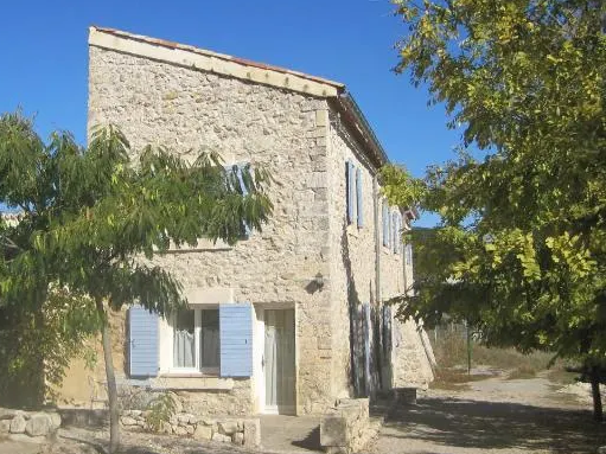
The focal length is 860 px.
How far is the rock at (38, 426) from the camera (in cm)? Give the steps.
Opposite edges: (25, 427), (52, 427)
Real size ~ 30.3 cm
Size in the image = 52 - 25 = 27 px
Distance from the camera = focal length * real size / size in the image = 860 * 30.3 / 27 = 965.1 cm
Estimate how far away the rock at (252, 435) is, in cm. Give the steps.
Opposite edges: (252, 418), (251, 448)
Real size ~ 40.9 cm
Size in the image = sqrt((252 - 251)**2 + (448 - 418)**2) = 30 px
Distance from the camera = focal length * real size / size in the image = 860 * 40.9 / 30 = 1172.5 cm
